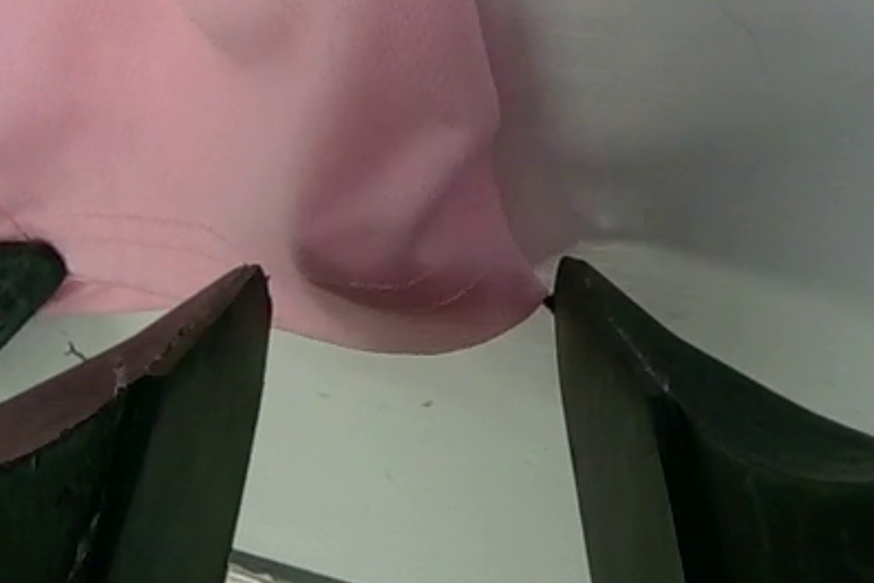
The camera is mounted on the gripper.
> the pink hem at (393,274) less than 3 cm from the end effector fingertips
Yes
